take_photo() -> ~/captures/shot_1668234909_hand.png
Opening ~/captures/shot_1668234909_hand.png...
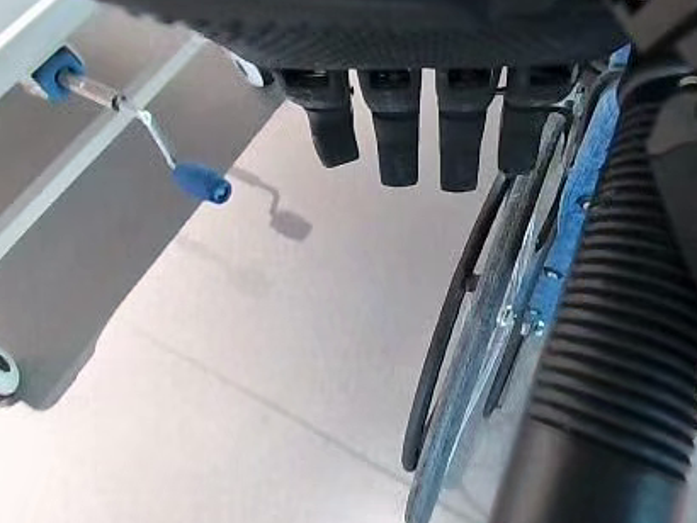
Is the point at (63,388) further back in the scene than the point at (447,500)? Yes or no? Yes
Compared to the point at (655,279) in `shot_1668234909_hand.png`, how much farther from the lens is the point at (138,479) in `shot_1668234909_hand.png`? About 726 millimetres
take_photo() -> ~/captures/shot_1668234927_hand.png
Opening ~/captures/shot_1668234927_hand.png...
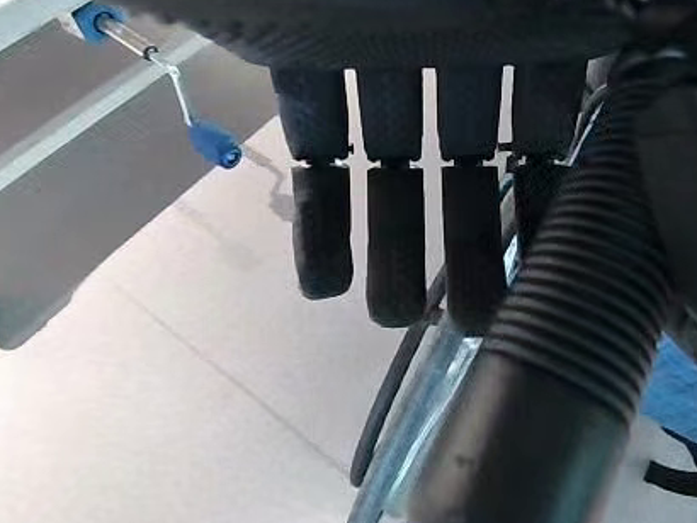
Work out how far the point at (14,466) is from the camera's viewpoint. About 785 millimetres
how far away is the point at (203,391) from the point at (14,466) About 244 millimetres
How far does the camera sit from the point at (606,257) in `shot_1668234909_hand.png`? About 77 millimetres
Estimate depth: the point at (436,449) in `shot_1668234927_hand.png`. About 76 millimetres
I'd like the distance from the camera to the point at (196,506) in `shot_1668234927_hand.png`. About 741 millimetres
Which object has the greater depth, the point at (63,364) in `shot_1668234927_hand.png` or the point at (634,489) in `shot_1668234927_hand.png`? The point at (63,364) in `shot_1668234927_hand.png`
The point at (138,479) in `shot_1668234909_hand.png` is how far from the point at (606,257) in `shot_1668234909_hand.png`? About 846 millimetres
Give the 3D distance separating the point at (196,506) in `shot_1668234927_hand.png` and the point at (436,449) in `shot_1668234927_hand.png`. About 756 millimetres
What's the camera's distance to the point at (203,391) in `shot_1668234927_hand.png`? About 805 millimetres
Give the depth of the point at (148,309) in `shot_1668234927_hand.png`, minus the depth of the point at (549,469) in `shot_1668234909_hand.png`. 799 millimetres
